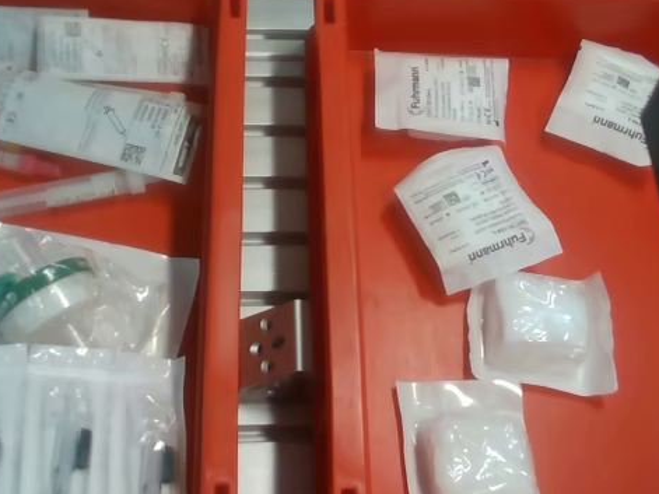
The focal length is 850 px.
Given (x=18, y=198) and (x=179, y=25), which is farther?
(x=179, y=25)

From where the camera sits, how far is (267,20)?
0.593 m

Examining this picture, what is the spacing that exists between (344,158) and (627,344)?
7.90 inches

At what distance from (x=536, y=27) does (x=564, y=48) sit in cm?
3.1

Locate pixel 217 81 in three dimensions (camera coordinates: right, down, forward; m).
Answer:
(-0.062, -0.092, 0.471)

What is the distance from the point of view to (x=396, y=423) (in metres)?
0.469

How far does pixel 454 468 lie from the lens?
1.427 ft

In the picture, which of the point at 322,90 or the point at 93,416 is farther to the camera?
the point at 322,90

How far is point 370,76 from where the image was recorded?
0.574 metres

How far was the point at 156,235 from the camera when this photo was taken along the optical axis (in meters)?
0.504

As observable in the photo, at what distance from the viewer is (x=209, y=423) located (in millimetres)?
381

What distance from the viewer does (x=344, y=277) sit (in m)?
0.422

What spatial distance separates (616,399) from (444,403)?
3.94 inches

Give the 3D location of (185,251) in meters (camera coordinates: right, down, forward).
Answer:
(-0.085, 0.002, 0.501)

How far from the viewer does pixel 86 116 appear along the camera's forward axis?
0.508m

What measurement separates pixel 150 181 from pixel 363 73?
0.542 feet

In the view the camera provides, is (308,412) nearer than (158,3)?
Yes
